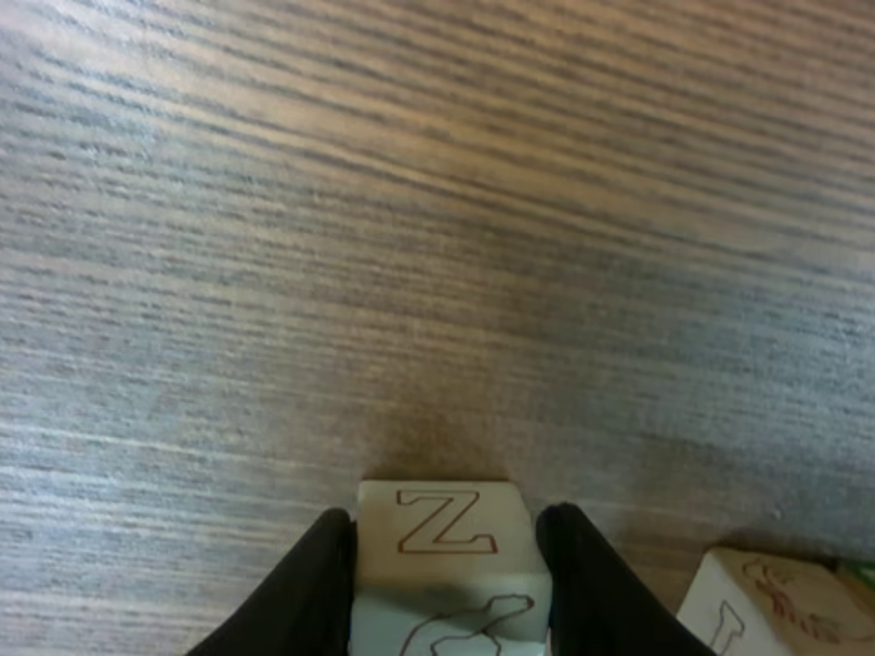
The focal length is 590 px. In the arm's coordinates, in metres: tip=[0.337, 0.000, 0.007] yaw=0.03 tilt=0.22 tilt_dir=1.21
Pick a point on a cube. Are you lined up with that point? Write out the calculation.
Cube: pixel (452, 580)
Going straight down, the gripper lands at: (447, 539)
Gap right in the picture ≈ 0.000 m
Gap up in the picture ≈ 0.000 m
Picture right, in the arm's axes = (cos(yaw), sin(yaw)) = (cos(0.03), sin(0.03)) = (1.000, 0.030)
Picture up, in the arm's axes = (-sin(yaw), cos(yaw)) = (-0.030, 1.000)
Move = gap right × picture right + gap up × picture up = 0.000 × (1.000, 0.030) + 0.000 × (-0.030, 1.000) = (0.000, 0.000) m
Goal = tip + move = (0.337, 0.000) + (0.000, 0.000) = (0.337, 0.000) m
Distance to move = √(0.000² + 0.000²) = 0.000 m
Lined up (within 0.02 m)? 0.000 < 0.02, so yes
